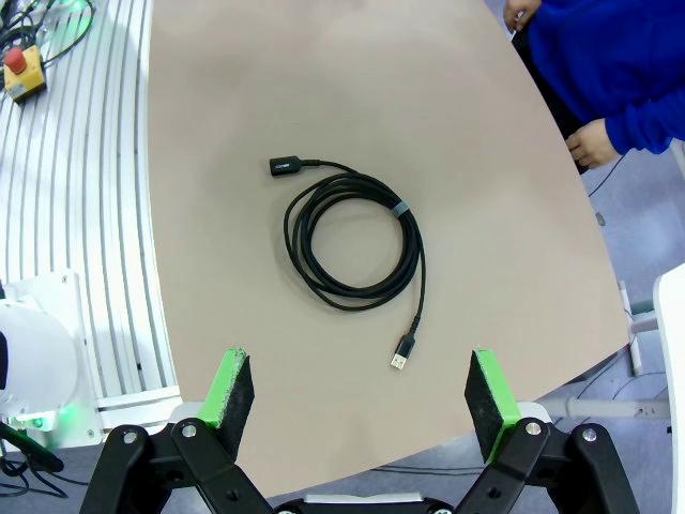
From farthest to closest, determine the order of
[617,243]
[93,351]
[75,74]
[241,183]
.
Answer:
[617,243]
[75,74]
[93,351]
[241,183]

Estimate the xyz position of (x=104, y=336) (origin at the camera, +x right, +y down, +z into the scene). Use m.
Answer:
(-0.326, 0.097, 0.452)

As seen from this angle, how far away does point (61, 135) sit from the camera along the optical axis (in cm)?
50.1

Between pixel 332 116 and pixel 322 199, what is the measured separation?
116mm

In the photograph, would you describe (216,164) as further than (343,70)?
No

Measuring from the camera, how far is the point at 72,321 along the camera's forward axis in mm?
433

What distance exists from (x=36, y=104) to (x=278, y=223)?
0.56 m

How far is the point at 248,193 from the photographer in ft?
1.30

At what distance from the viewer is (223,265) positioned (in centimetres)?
37.2

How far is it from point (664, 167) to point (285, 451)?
313.0cm

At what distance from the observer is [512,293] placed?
0.44 metres

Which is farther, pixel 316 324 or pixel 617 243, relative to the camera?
pixel 617 243

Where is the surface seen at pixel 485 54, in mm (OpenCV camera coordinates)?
(231, -349, 550)

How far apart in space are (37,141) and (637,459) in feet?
8.32

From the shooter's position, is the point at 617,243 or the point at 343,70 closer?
the point at 343,70

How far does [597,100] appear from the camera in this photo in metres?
0.60

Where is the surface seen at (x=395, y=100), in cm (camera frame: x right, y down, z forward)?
(6.5, -21.5, 47.4)

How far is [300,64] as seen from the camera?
1.497 ft

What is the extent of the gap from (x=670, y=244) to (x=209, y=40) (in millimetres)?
2722

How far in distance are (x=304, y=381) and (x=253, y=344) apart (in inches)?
2.39

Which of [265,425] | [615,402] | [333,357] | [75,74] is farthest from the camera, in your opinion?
[615,402]

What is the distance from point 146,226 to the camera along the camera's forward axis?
504 mm

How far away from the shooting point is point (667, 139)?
0.50 m
